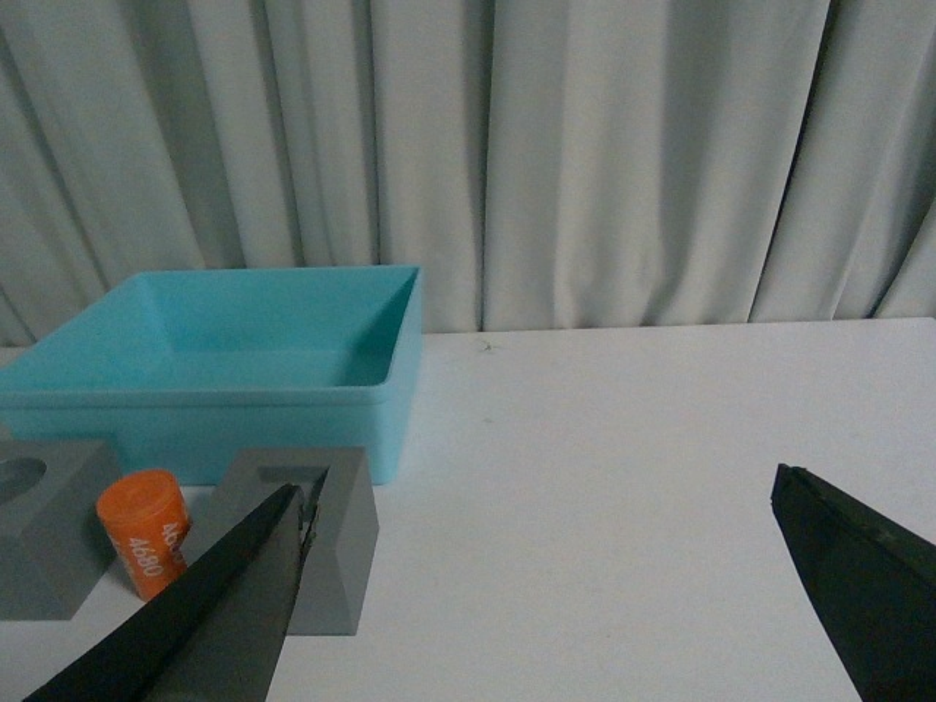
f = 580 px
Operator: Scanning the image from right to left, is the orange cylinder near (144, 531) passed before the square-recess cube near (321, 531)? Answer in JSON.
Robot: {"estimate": "no"}
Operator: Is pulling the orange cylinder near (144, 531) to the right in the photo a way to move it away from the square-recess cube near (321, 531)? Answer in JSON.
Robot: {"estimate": "no"}
